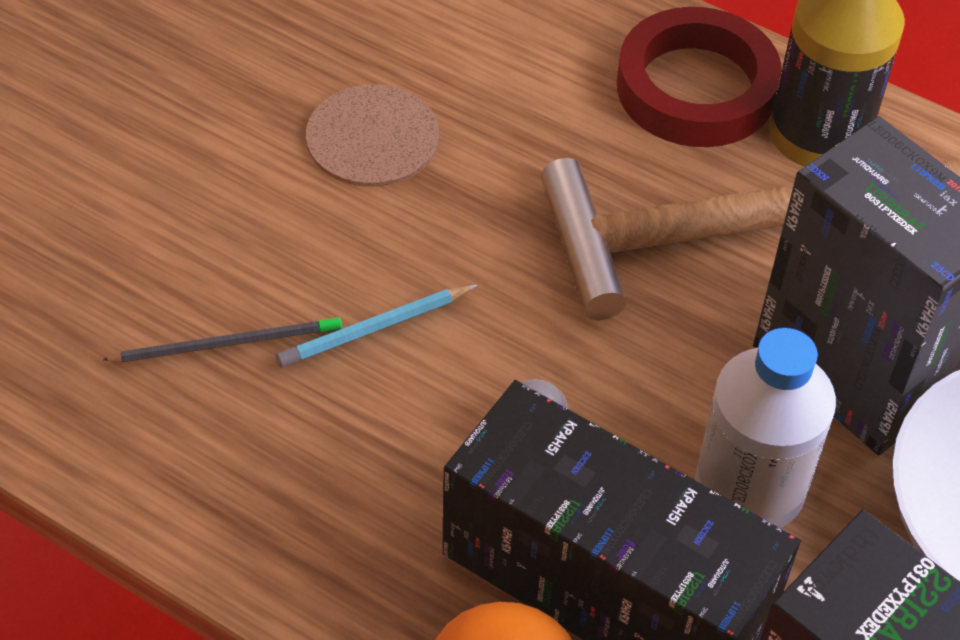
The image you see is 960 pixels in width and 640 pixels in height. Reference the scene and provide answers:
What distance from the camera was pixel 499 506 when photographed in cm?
88.7

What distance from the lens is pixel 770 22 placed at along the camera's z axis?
2.114 metres

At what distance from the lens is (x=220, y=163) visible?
3.722 feet

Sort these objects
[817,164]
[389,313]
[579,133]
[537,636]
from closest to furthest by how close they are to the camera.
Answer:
[537,636] < [817,164] < [389,313] < [579,133]

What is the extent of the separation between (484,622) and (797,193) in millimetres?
285

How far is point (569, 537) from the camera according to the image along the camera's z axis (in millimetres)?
869

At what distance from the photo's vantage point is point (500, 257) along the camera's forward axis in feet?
3.587

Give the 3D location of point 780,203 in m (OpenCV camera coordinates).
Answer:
(0.188, -0.073, 1.094)

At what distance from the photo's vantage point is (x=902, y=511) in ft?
3.019

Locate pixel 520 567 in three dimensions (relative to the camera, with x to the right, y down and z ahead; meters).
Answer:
(0.021, 0.130, 0.920)

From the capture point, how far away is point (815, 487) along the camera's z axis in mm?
998

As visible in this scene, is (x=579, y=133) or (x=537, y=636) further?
(x=579, y=133)

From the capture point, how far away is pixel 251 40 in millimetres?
1202

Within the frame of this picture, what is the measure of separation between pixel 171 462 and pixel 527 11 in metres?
0.430

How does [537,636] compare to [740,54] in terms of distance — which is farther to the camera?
[740,54]

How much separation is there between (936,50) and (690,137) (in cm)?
105.0

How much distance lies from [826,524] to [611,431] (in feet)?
0.436
